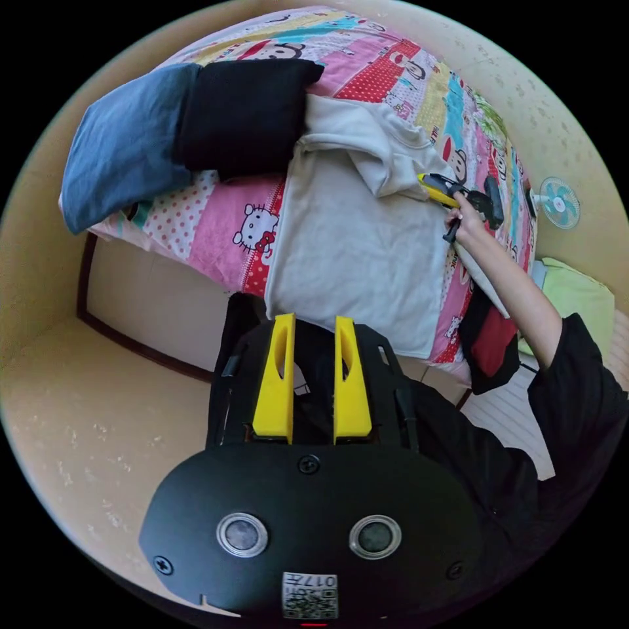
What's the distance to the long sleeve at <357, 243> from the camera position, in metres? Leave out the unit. 0.339
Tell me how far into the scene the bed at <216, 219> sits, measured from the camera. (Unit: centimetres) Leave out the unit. 26.1
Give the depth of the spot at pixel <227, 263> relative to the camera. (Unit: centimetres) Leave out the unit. 29.8
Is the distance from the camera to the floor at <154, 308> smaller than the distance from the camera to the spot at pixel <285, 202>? Nope.
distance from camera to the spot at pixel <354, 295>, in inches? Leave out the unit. 14.6
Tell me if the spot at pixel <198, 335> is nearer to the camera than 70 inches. Yep.
